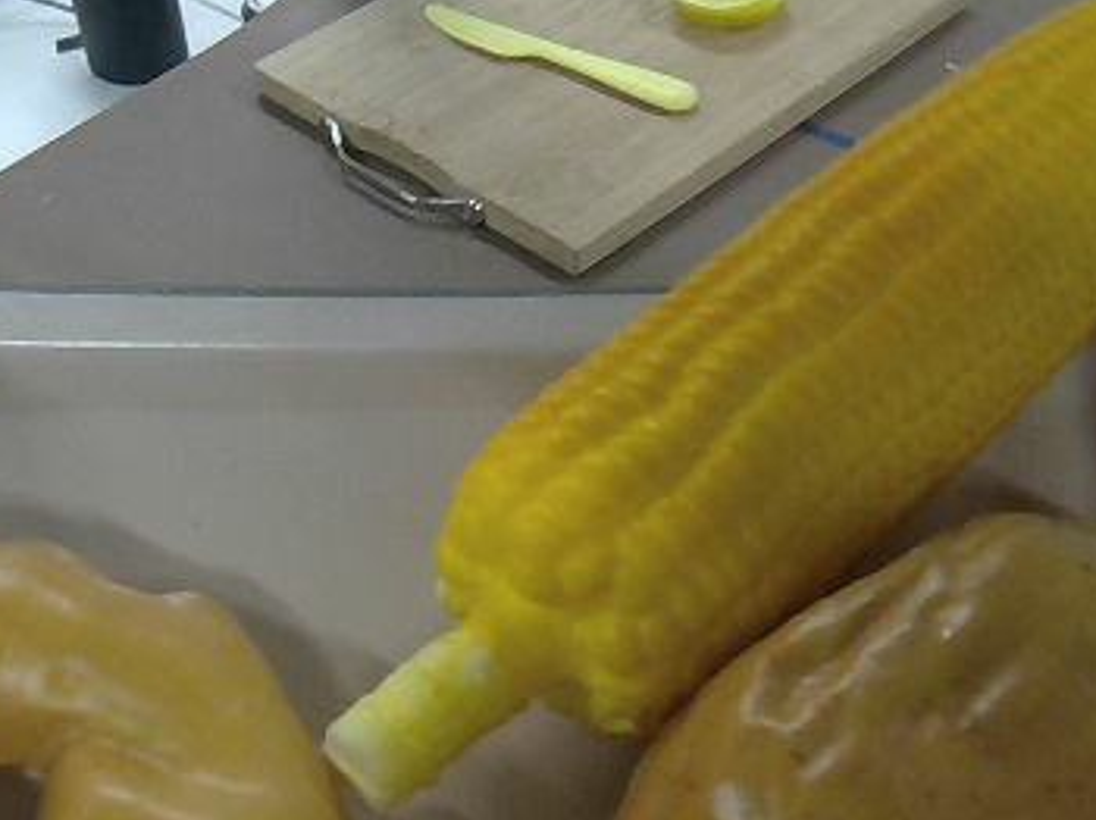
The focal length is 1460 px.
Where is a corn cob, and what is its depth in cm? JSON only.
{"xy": [681, 492], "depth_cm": 21.4}
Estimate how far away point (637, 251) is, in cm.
69.4
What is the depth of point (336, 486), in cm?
25.9
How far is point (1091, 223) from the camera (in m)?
0.24
